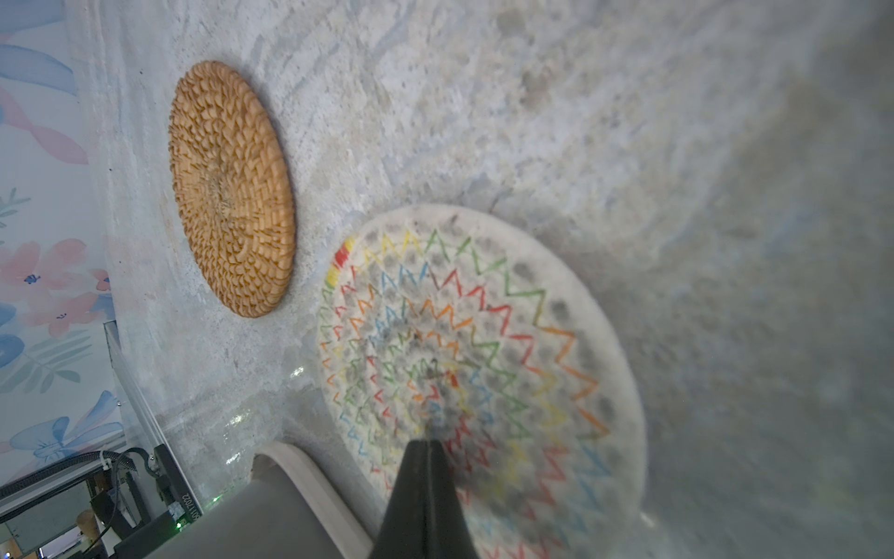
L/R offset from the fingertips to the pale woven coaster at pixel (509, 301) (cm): 2.0 to the right
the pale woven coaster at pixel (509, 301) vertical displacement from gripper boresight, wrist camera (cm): 5.2 up
